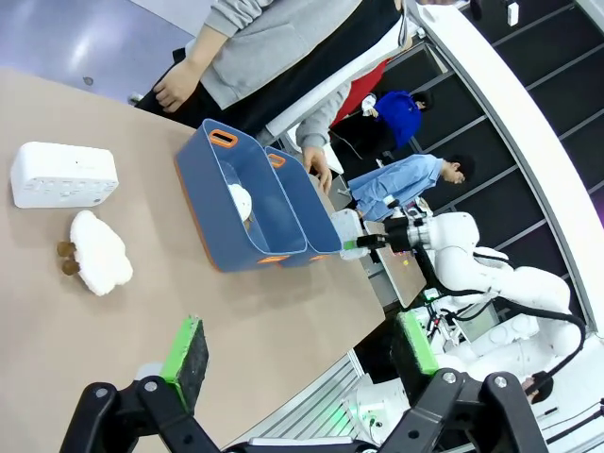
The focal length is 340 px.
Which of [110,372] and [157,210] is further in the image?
[157,210]

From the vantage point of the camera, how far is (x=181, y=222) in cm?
54.2

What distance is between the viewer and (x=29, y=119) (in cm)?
34.6

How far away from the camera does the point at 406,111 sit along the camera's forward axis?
9.918 ft

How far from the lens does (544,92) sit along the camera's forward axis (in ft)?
11.71

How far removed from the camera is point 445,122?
4.56 metres

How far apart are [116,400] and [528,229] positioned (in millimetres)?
5058

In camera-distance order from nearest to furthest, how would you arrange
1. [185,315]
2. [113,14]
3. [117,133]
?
[185,315] → [117,133] → [113,14]

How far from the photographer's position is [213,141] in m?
0.65

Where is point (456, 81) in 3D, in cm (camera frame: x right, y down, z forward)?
(230.1, -223.1, 440.4)

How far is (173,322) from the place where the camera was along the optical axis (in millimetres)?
429

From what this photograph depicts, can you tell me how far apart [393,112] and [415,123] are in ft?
0.80

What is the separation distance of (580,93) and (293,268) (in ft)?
16.24

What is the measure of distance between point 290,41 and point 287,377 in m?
0.72

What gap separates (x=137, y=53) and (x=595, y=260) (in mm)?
5504

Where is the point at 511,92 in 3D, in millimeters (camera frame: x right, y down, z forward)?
(2888, -1913, 3835)

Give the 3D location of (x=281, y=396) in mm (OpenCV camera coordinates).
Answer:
(-33, 277, 528)

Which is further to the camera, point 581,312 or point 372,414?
point 581,312

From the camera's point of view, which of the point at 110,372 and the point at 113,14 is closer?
the point at 110,372

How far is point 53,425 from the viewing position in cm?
22.4

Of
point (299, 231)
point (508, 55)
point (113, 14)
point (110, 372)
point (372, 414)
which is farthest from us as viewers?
point (508, 55)

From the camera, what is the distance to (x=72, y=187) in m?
0.33

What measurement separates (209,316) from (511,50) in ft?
17.24
